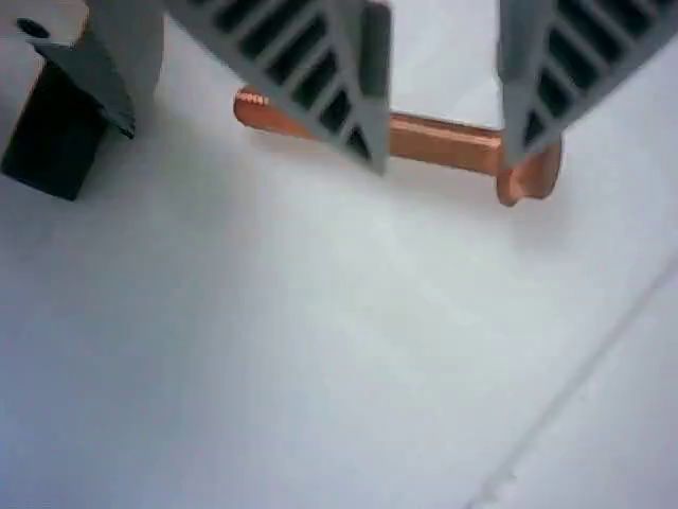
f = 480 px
Query: How far into the scene is the surface at [460, 185], counting from the camera?
A: 202.4 cm
B: 95.4 cm
C: 21.2 cm
D: 45.0 cm
Result: C
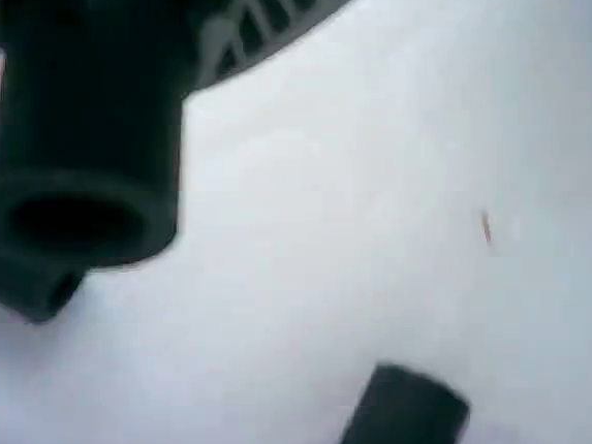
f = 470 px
Query: How far into the scene is the surface at [485, 239], counting from the camera?
A: 2.8 cm
B: 5.6 cm
C: 11.4 cm
D: 23.1 cm
Result: D
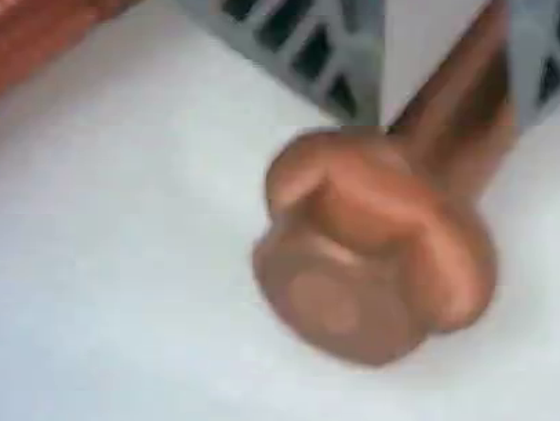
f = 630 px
Query: How far into the scene is the surface at [69, 249], counting from the camera?
A: 23.3 cm
B: 7.3 cm
C: 4.1 cm
D: 13.1 cm
Result: D
